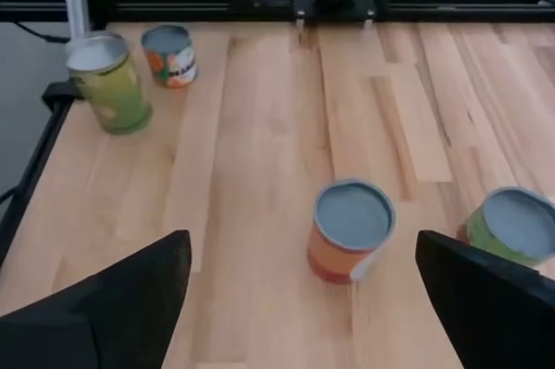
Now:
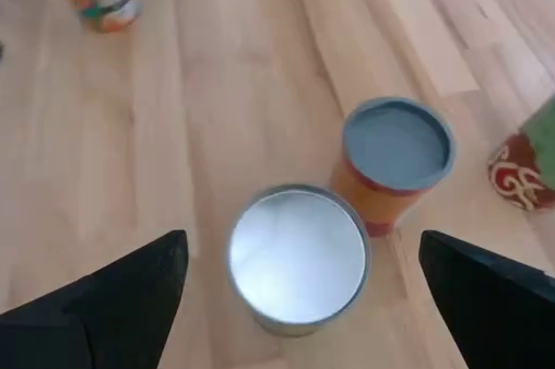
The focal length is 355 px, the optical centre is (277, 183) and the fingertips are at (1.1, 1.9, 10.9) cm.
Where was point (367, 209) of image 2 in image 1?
[327, 260]
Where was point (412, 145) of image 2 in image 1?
[366, 218]
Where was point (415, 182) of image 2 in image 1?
[364, 245]
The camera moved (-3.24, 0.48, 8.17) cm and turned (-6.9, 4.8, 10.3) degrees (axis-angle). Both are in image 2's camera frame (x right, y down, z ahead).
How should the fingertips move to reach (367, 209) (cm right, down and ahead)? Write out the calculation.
Same point in image 1: (327, 260)
Lens distortion: small
With the camera's turn undone = (327, 260) rotated by (6.9, -4.8, -10.3) degrees = (305, 209)
Disparity in x = 305 - 367 = -62 px
Pixels from centre = 305 - 277 = 28 px
Depth = (focal length * move right - pixels from centre * move ahead) / disparity = (355 * (-3.24) - 28 * 8.17) / (-62) = (-1150.2 - 228.76) / (-62) = -1378.96 / (-62) = 22.2 cm
Right of the camera = (x - centre x) * depth / focal length = (367 - 277) * 22.2 / 355 = 5.6 cm
Down from the camera = (y - centre y) * depth / focal length = (209 - 183) * 22.2 / 355 = 1.6 cm
Offset = (right, down, depth) - fingertips = (5.6, 1.6, 22.2) - (1.1, 1.9, 10.9) = (4.5, -0.3, 11.3) cm
Between the fingers? no
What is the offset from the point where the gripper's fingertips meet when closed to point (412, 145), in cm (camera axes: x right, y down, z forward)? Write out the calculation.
Same point in image 1: (366, 218)
Lens distortion: small
With the camera's turn undone = (366, 218) rotated by (6.9, -4.8, -10.3) degrees = (336, 162)
Disparity in x = 336 - 412 = -76 px
Pixels from centre = 336 - 277 = 59 px
Depth = (focal length * move right - pixels from centre * move ahead) / disparity = (355 * (-3.24) - 59 * 8.17) / (-76) = (-1150.2 - 482.03) / (-76) = -1632.23 / (-76) = 21.5 cm
Right of the camera = (x - centre x) * depth / focal length = (412 - 277) * 21.5 / 355 = 8.2 cm
Down from the camera = (y - centre y) * depth / focal length = (145 - 183) * 21.5 / 355 = -2.3 cm
Offset = (right, down, depth) - fingertips = (8.2, -2.3, 21.5) - (1.1, 1.9, 10.9) = (7.1, -4.2, 10.6) cm
Between the fingers? no
